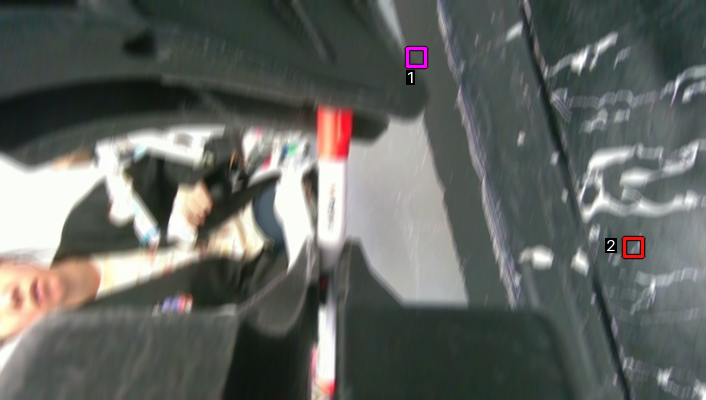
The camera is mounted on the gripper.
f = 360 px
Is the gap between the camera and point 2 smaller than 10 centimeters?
nope
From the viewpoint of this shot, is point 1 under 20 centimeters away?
nope
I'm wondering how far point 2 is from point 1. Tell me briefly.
Just about 24.1 centimeters.
